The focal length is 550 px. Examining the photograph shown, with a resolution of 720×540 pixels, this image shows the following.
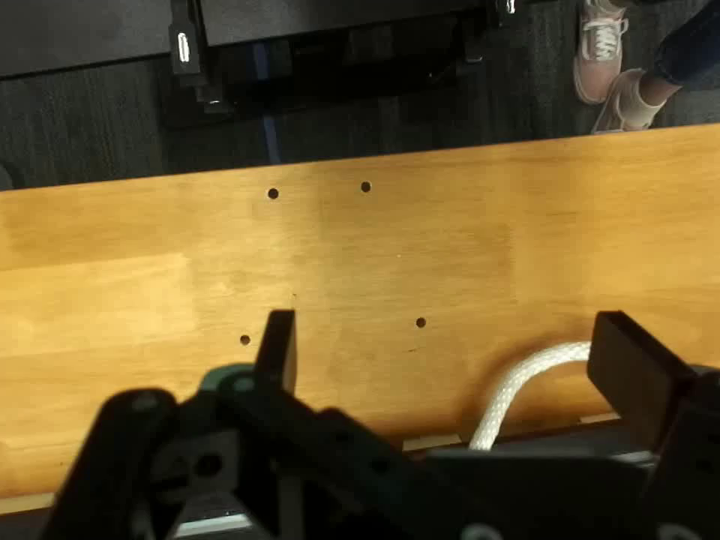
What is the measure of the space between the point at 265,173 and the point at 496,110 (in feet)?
3.314

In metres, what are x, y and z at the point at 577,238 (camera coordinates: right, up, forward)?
(0.192, 0.028, 0.493)

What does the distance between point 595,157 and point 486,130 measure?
903 millimetres

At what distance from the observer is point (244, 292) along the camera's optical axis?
48.3 centimetres

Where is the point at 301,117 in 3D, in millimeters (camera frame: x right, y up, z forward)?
(-140, 366, 1318)

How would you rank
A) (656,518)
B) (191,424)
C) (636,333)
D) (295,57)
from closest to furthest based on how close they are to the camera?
(656,518)
(191,424)
(636,333)
(295,57)

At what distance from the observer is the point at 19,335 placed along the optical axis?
47.6 cm

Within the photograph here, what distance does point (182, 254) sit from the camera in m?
0.474

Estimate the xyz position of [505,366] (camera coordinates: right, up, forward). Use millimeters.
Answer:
(133, -88, 507)

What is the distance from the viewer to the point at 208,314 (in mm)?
484

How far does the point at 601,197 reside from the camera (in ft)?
1.604

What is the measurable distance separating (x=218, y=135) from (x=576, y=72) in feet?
2.832

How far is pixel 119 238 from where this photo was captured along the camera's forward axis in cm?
46.9

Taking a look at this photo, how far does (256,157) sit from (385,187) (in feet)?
3.004

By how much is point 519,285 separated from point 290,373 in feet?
1.285

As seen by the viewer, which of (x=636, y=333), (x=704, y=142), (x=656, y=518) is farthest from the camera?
(x=704, y=142)

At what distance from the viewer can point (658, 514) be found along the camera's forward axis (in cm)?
7.3

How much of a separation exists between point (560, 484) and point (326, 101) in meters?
1.300

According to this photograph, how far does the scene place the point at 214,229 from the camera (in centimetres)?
47.3

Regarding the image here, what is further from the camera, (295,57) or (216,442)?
(295,57)

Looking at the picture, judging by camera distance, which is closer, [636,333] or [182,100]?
[636,333]

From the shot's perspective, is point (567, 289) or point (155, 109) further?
point (155, 109)

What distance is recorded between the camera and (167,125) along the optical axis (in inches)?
51.39
